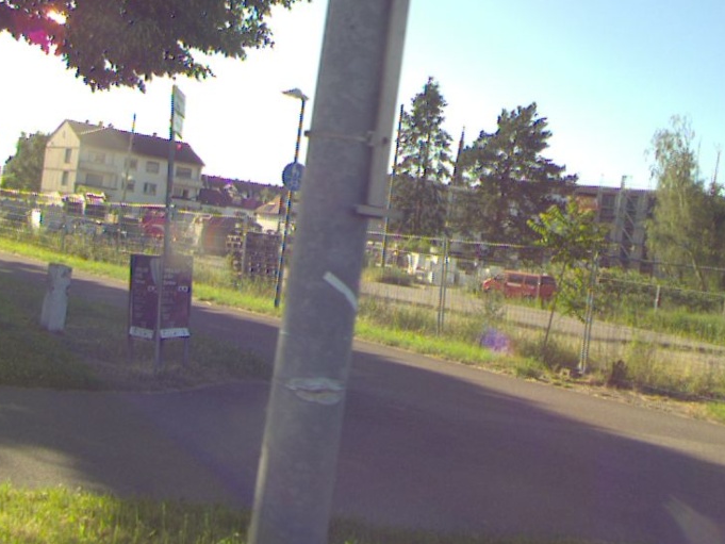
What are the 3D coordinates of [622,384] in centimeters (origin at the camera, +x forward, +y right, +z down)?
(1648, 400, 167)

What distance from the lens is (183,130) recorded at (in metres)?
11.7

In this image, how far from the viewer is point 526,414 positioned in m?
11.9

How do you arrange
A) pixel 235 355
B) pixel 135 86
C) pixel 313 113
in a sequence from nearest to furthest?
pixel 313 113 → pixel 135 86 → pixel 235 355

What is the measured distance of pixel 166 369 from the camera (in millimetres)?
11143

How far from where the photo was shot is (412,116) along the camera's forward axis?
104 inches

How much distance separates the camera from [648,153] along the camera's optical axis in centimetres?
7024

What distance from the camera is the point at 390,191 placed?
263 cm

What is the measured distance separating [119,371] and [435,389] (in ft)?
13.4

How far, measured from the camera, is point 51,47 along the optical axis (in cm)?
1365

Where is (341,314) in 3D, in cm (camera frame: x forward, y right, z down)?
(255, -5, 10)

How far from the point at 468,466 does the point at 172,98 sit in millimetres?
4819

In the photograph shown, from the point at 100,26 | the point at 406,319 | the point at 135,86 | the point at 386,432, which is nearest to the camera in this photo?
the point at 386,432

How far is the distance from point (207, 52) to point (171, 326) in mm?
3393

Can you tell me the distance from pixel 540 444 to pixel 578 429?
132 centimetres

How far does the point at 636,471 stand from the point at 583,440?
130cm

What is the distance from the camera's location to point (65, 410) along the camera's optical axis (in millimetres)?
8582

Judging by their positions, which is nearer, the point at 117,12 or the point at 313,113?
the point at 313,113

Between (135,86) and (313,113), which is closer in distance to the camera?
(313,113)

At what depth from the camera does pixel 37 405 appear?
864 centimetres

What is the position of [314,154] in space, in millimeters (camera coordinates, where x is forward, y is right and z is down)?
(2584, -119, -279)

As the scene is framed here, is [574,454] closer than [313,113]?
No

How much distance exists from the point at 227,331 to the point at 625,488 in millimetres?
9783
